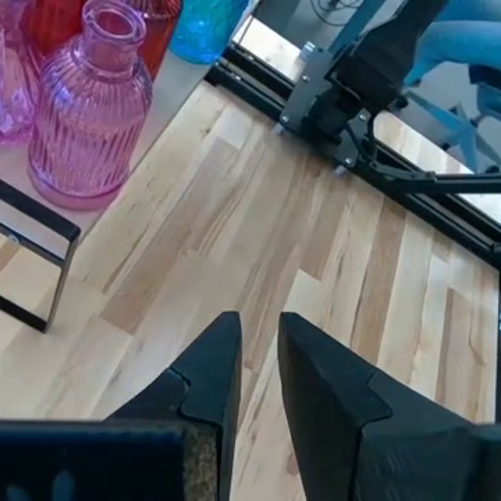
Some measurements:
fingers-to-vase at pixel (96, 96) vertical offset, tool frame:
up 0.053 m
sideways offset of the vase at pixel (96, 96) from fingertips:
left 0.076 m
